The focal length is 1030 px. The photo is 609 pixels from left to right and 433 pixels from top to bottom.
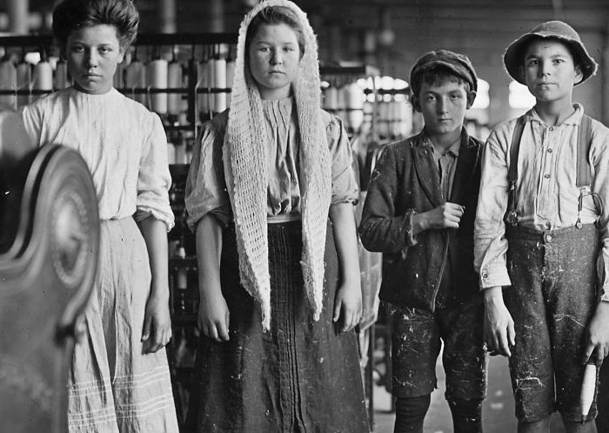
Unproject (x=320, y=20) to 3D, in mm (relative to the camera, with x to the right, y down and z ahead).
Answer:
(220, -2638, 13927)

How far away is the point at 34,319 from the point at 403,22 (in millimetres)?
15018

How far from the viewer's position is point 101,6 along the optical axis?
8.80 feet

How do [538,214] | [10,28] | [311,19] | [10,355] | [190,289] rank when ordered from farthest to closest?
[311,19] > [10,28] > [190,289] > [538,214] > [10,355]

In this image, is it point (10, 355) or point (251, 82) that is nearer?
point (10, 355)

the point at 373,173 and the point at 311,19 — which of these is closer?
the point at 373,173

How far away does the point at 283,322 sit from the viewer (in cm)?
283

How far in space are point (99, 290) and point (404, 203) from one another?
896 millimetres

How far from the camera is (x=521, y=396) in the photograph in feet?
9.05

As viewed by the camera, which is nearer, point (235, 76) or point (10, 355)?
point (10, 355)

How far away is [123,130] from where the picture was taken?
2.74 m

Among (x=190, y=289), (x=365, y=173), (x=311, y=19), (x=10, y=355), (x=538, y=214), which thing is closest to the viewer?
(x=10, y=355)

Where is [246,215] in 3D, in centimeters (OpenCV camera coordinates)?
(-15, 0, 278)

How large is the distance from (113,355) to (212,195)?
1.65 ft

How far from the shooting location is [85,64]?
2715mm

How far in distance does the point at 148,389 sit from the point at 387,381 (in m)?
1.95

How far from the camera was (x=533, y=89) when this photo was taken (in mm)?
2790

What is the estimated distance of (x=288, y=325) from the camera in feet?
9.28

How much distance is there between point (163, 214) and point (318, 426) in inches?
28.1

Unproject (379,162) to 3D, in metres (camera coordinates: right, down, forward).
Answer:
(0.22, -0.16, 3.03)

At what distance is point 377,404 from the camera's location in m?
5.01

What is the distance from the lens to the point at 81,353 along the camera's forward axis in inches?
104

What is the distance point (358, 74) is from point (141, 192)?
2.84m
